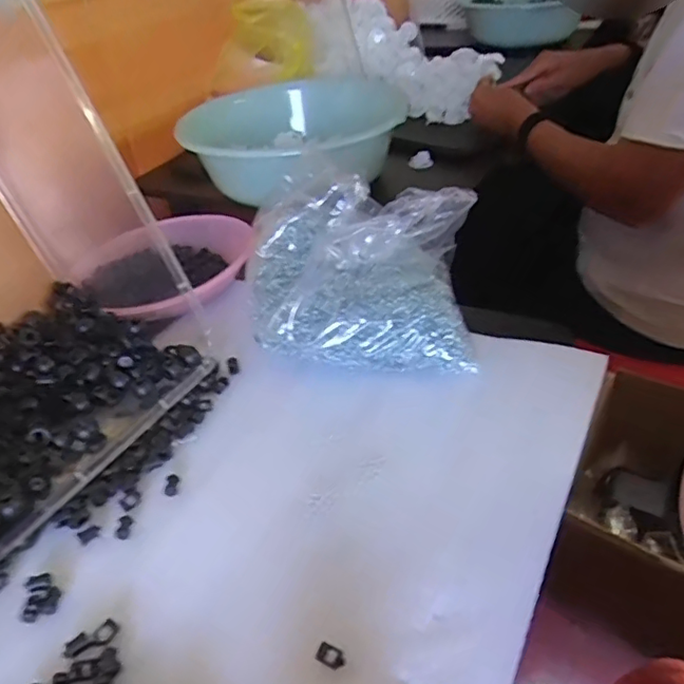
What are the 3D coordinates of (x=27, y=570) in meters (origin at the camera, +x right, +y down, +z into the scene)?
(-0.192, 0.139, 0.359)

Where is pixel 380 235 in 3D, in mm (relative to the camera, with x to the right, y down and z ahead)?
(30, -81, 452)

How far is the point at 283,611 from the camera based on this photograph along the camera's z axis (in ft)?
1.023

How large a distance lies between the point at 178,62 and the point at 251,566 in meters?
0.792

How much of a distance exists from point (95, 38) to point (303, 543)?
770 millimetres

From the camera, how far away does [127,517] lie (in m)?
0.379

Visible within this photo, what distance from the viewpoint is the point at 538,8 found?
117.9 cm

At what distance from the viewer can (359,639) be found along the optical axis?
30.6 cm

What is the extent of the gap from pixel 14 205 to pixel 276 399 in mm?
270

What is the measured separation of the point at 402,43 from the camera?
3.380 feet

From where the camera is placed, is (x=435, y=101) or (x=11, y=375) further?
(x=435, y=101)

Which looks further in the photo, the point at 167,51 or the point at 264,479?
the point at 167,51

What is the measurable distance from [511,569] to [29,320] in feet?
1.381

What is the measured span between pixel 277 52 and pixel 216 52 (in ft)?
0.355

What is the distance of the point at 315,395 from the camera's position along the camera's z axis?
1.476ft

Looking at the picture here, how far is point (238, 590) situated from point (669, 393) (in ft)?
1.795

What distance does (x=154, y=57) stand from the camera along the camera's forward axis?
33.58 inches

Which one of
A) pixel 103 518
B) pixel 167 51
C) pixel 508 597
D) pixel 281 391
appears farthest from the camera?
pixel 167 51

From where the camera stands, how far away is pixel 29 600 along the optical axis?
0.340 metres

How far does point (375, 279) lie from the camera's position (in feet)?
1.564

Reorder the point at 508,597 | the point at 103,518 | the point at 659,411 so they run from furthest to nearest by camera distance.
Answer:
the point at 659,411 > the point at 103,518 > the point at 508,597

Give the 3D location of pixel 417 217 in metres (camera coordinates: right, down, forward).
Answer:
(0.056, -0.092, 0.438)

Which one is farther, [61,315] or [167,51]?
[167,51]
